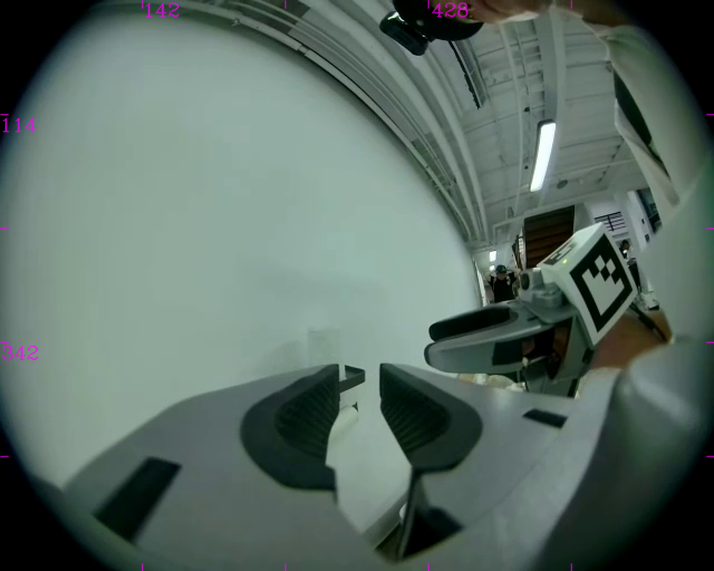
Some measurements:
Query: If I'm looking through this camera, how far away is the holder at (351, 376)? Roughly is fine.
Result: approximately 0.28 m
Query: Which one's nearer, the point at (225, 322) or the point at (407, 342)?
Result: the point at (225, 322)
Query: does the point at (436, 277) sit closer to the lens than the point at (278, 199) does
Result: no
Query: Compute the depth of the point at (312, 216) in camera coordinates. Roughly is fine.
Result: approximately 0.40 m
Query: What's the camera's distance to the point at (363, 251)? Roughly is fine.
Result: approximately 0.53 m
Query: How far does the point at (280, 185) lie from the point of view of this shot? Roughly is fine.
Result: approximately 0.34 m
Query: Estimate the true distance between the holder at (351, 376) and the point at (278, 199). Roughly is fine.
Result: approximately 0.40 m
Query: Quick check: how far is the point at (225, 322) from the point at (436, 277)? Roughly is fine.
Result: approximately 1.14 m
